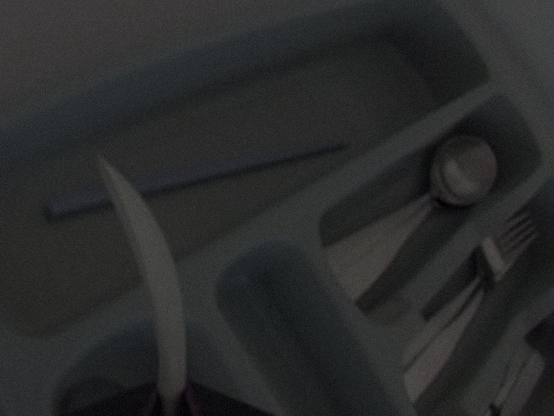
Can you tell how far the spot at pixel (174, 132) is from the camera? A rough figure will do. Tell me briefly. 10 inches.
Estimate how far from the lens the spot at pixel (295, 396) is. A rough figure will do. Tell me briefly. It's 8 inches away.
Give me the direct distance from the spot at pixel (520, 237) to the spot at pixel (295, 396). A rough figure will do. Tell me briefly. Around 8 inches.
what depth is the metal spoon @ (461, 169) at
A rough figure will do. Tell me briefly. It's 13 inches away.
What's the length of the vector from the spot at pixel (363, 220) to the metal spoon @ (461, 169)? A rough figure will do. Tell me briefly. They're about 4 inches apart.
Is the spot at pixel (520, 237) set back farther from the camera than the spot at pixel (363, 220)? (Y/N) Y
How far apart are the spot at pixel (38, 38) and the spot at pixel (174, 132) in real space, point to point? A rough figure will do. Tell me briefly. Somewhere around 3 inches.
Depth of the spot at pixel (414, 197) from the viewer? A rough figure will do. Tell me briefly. Estimated at 12 inches.
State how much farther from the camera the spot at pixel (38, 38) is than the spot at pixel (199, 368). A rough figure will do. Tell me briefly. Looks like 2 inches.
